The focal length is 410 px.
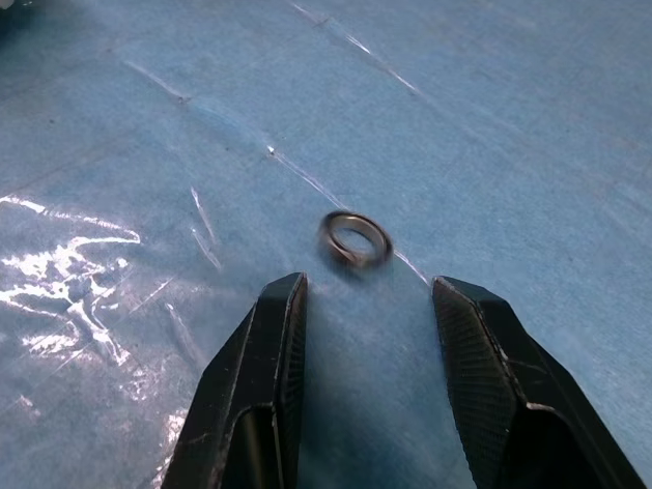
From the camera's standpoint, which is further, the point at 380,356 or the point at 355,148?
the point at 355,148

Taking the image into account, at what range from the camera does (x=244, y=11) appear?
0.169m

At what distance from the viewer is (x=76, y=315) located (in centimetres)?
9.7

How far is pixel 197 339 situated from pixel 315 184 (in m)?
0.057

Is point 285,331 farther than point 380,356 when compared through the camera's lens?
No

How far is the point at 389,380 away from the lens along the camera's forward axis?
0.312 feet

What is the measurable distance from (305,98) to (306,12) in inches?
2.17

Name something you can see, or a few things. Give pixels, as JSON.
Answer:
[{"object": "small ring", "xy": [357, 237]}]

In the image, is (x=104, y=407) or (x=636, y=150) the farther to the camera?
(x=636, y=150)

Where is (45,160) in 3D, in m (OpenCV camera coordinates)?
(-0.083, -0.025, 0.119)

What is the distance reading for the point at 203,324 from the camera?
0.099 meters

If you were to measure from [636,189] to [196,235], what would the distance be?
14.7 cm

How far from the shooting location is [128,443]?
8.4 centimetres

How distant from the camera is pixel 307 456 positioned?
0.086 metres

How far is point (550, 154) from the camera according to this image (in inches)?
5.73

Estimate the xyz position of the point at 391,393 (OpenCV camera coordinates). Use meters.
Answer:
(0.015, 0.034, 0.094)

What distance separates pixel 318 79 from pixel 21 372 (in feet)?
0.419

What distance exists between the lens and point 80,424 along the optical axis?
85mm
